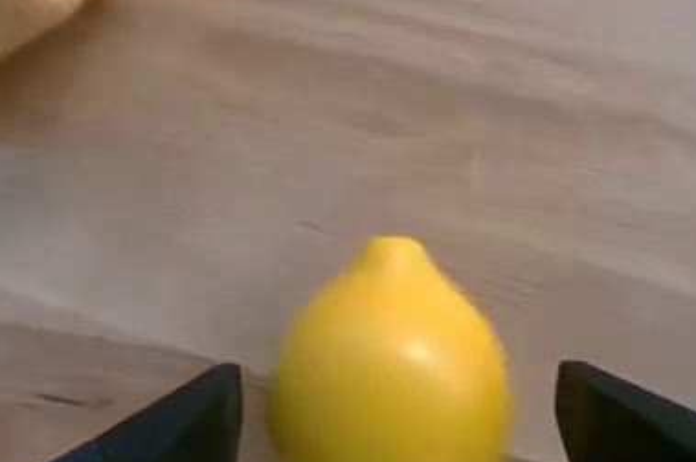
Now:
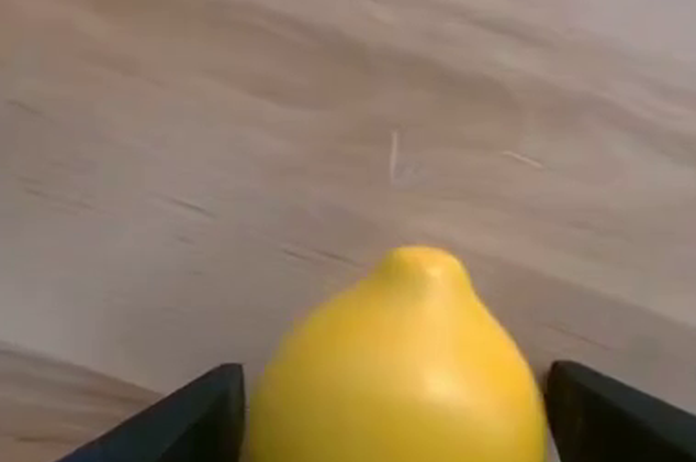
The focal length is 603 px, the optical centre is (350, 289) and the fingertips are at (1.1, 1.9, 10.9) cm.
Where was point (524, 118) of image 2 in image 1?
[586, 135]
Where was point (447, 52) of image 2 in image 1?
[513, 82]
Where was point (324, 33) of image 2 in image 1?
[411, 73]
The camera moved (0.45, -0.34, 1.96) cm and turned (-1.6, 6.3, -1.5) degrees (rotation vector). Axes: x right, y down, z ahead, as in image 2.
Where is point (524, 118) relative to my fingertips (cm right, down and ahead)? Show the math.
In image 1: (586, 135)
Lens distortion: small
Without the rotation = (586, 135) rotated by (1.6, -6.3, 1.5) degrees = (518, 128)
Shift in y = 128 − 118 = 10 px
Pixels from centre = 128 − 289 = -161 px
Depth = (focal length × move down − pixels from centre × move ahead) ÷ shift = (603 × (-0.34) − (-161) × 1.96) ÷ 10 = (-205.02 − (-315.56)) ÷ 10 = 110.54 ÷ 10 = 11.1 cm
Right of the camera = (x − centre x) × depth ÷ focal length = (524 − 350) × 11.1 ÷ 603 = 3.2 cm
Down from the camera = (y − centre y) × depth ÷ focal length = (118 − 289) × 11.1 ÷ 603 = -3.1 cm
Offset = (right, down, depth) − fingertips = (3.2, -3.1, 11.1) − (1.1, 1.9, 10.9) = (2.1, -5.0, 0.2) cm
Would closing now pinch that exact spot? no
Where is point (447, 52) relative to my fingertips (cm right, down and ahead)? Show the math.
In image 1: (513, 82)
Lens distortion: small
Without the rotation = (513, 82) rotated by (1.6, -6.3, 1.5) degrees = (450, 72)
Shift in y = 72 − 52 = 20 px
Pixels from centre = 72 − 289 = -217 px
Depth = (focal length × move down − pixels from centre × move ahead) ÷ shift = (603 × (-0.34) − (-217) × 1.96) ÷ 20 = (-205.02 − (-425.32)) ÷ 20 = 220.3 ÷ 20 = 11.0 cm
Right of the camera = (x − centre x) × depth ÷ focal length = (447 − 350) × 11.0 ÷ 603 = 1.8 cm
Down from the camera = (y − centre y) × depth ÷ focal length = (52 − 289) × 11.0 ÷ 603 = -4.3 cm
Offset = (right, down, depth) − fingertips = (1.8, -4.3, 11.0) − (1.1, 1.9, 10.9) = (0.7, -6.2, 0.1) cm
Would closing now pinch that exact spot? no
